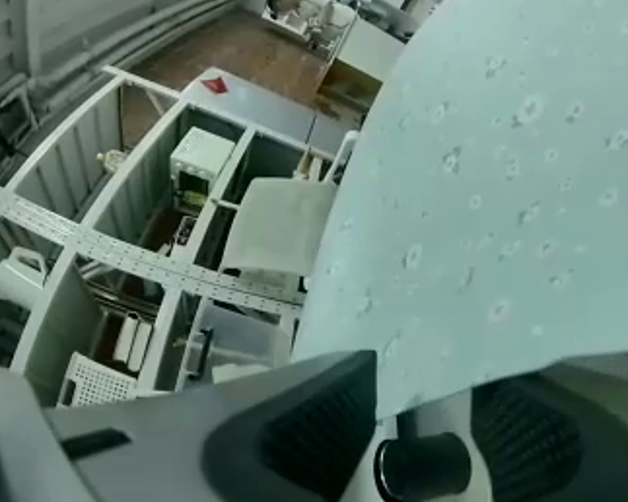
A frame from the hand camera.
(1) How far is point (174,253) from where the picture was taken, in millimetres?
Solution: 1310 millimetres
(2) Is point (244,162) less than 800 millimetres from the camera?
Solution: no
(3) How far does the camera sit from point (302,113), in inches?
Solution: 79.1 inches
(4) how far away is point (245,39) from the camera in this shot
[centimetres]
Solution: 351.4 centimetres
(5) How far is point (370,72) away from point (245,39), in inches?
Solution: 93.4 inches
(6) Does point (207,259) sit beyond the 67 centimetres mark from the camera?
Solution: yes
